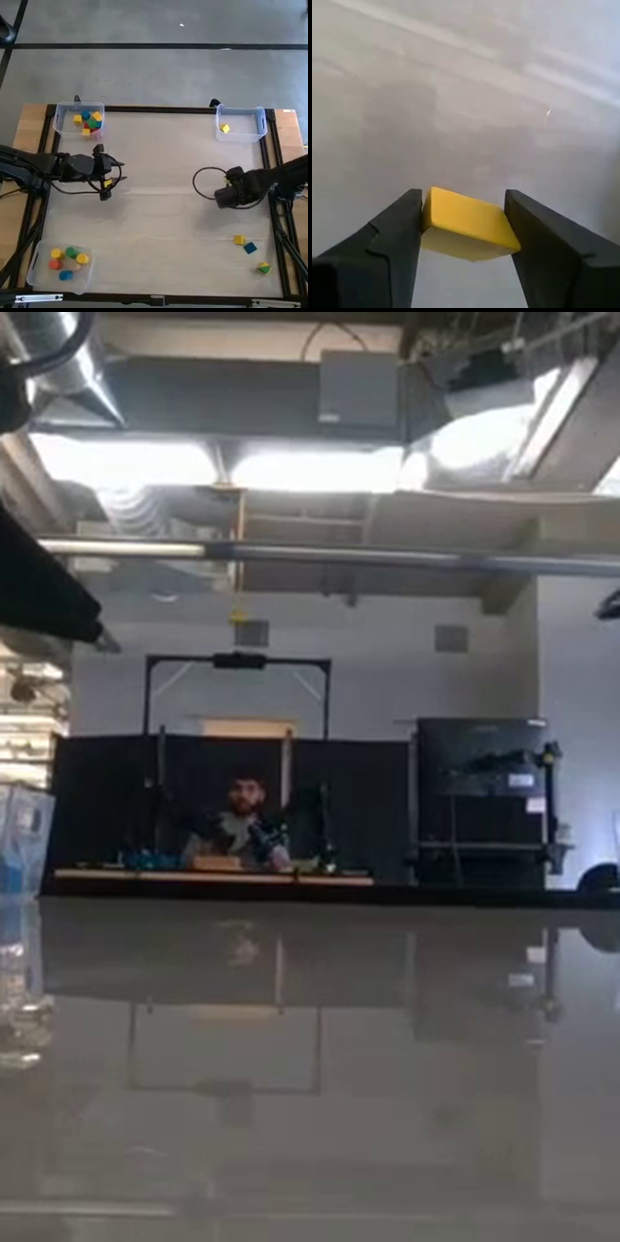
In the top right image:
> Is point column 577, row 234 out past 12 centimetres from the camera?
No.
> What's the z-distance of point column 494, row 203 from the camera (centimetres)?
Around 15.9 centimetres.
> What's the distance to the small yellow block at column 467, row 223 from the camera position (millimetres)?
Around 89 millimetres.
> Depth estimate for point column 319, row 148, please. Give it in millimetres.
Around 139 millimetres.
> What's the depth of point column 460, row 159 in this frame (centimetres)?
Around 15.2 centimetres.
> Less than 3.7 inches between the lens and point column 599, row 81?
No.
